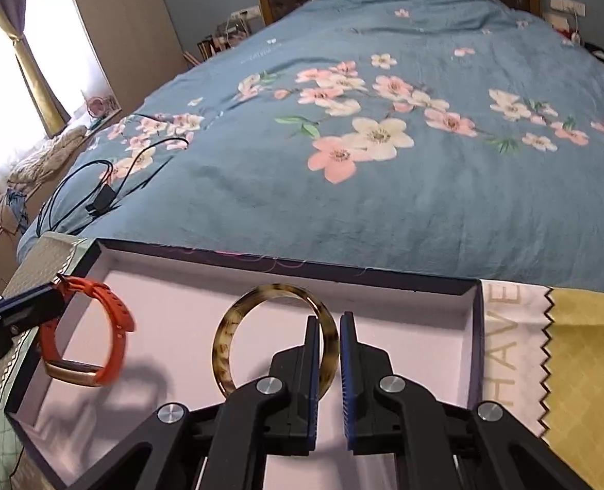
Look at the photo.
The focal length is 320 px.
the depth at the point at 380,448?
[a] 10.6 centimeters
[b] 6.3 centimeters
b
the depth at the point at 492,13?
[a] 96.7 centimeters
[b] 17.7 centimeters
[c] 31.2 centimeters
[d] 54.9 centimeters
a
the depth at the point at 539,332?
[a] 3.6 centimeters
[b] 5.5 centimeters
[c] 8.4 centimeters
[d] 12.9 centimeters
d
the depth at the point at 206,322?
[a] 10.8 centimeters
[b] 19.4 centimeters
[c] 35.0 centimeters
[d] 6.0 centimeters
b
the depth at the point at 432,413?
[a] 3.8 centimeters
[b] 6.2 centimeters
b
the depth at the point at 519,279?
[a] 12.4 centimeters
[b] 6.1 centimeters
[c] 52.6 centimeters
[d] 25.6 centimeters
d
